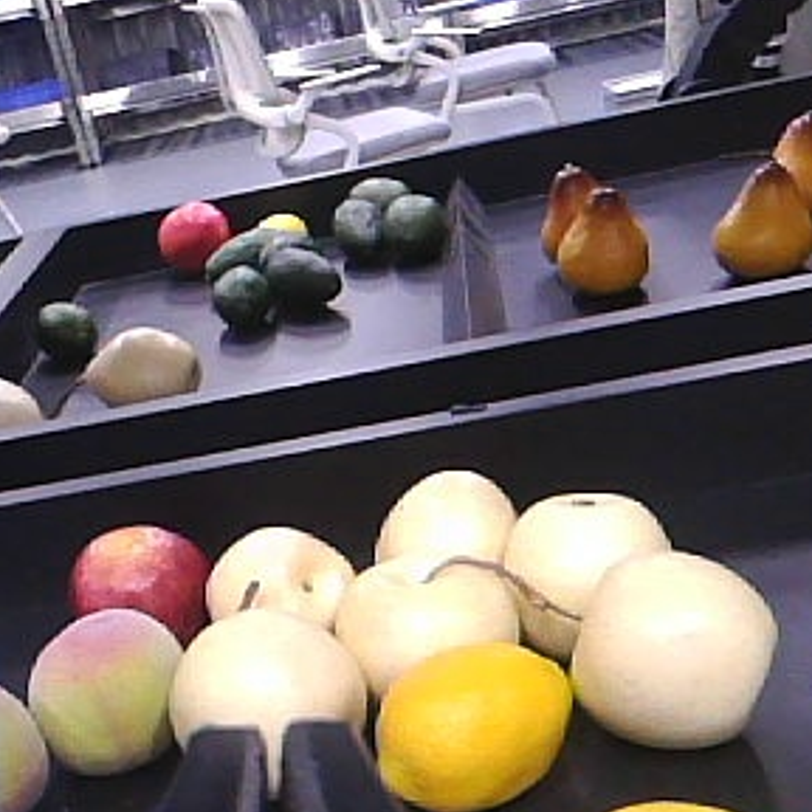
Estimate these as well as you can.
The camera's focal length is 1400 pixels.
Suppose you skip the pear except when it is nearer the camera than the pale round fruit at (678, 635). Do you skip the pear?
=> Yes
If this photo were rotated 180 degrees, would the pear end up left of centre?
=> Yes
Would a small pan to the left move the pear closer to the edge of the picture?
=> Yes
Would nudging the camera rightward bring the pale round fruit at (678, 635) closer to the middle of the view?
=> Yes
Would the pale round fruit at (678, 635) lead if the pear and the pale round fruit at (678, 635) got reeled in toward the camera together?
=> Yes
